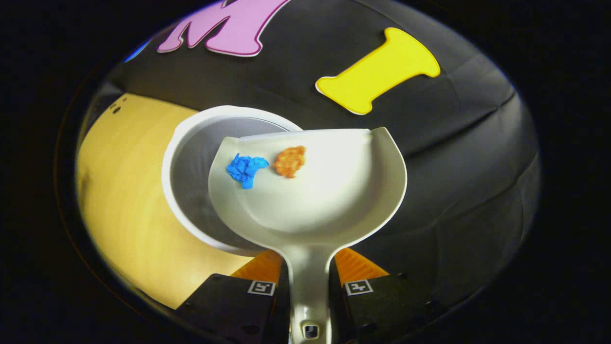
Comparing how far the spot at <361, 150> and the spot at <418, 121> are from the camera, the farther is the spot at <418, 121>.
Comparing how far the spot at <315, 138> and the spot at <266, 257> are from the camera, the farther is the spot at <315, 138>.
The scene depth at the spot at <290, 163> is 17.5 centimeters.
